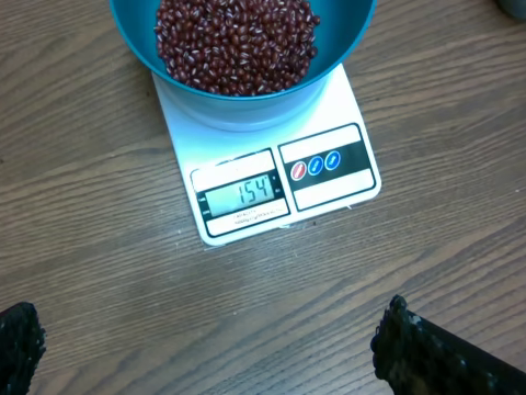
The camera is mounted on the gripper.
Q1. Compared to 0.86 centimeters, is the display at (248, 192) wider? Write 1 for yes and 0 for no.
A1. 1

Q2. longest dimension the display at (248, 192)
In centimeters, please. Digits only.
A2. 5.1

Q3. Along the viewing direction, how far away is the white scale at (274, 175) (centimeters)? Digits only.
A3. 28.3

